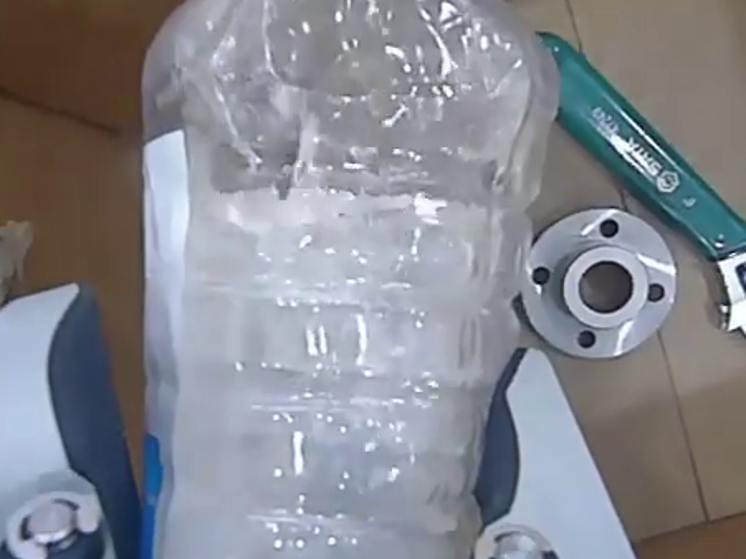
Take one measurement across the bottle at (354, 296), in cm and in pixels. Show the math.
True size ≈ 5.3 cm
Edge pixels: (147, 294), (509, 299)
Size in pixels = √((509 - 147)² + (299 - 294)²) = 362 px
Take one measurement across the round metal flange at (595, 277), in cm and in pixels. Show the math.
True size ≈ 5.4 cm
Edge pixels: (578, 214), (618, 356)
Size in pixels = √((618 - 578)² + (356 - 214)²) = 148 px
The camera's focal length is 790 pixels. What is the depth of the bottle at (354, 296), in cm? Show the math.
Depth = focal length · true size / size in pixels = 790 · 5.3 / 362 = 11.6 cm
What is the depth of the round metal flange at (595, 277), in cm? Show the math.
Depth = focal length · true size / size in pixels = 790 · 5.4 / 148 = 28.8 cm
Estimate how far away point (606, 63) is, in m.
0.290
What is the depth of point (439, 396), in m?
0.112
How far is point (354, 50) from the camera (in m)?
0.109
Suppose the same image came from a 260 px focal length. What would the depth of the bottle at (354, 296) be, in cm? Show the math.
Depth = focal length · true size / size in pixels = 260 · 5.3 / 362 = 3.8 cm
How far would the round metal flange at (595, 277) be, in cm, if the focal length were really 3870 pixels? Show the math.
Depth = focal length · true size / size in pixels = 3870 · 5.4 / 148 = 141.2 cm
